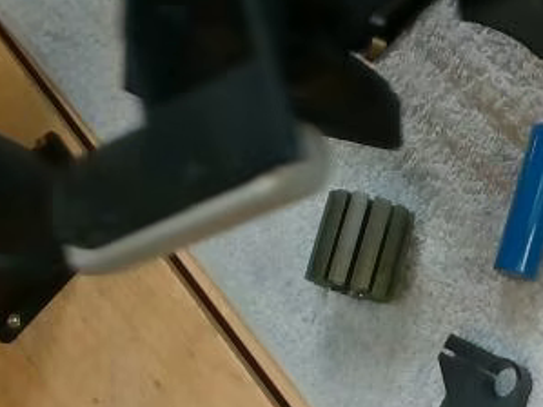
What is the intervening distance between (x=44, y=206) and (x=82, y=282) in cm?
4.6

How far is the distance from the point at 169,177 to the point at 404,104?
0.260 metres

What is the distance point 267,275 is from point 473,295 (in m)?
0.107

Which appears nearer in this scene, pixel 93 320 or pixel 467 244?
pixel 467 244

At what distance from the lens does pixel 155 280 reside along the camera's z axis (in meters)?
0.568

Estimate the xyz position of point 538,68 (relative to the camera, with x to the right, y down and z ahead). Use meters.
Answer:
(0.119, -0.060, 0.493)

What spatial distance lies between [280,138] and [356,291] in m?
0.225

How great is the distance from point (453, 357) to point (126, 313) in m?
0.188

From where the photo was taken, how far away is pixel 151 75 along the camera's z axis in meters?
0.289

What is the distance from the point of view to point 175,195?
28.2 centimetres

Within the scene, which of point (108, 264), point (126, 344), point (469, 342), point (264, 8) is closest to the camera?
point (264, 8)

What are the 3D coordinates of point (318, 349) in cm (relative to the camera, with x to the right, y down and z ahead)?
(2.1, 6.7, 50.6)

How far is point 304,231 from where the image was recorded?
53.0 centimetres

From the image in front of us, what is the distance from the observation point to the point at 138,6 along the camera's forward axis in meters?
0.293

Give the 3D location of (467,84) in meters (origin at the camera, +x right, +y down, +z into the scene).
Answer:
(0.090, -0.054, 0.509)

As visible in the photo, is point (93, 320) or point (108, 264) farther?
point (93, 320)

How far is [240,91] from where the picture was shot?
0.269 meters

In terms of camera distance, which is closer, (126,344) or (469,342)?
(469,342)

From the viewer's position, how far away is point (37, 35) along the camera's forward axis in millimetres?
666

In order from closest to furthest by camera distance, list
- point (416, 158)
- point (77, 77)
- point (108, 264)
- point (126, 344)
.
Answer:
point (108, 264), point (416, 158), point (126, 344), point (77, 77)

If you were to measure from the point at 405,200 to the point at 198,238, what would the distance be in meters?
0.229

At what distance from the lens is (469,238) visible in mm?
485

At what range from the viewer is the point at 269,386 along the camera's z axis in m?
0.516
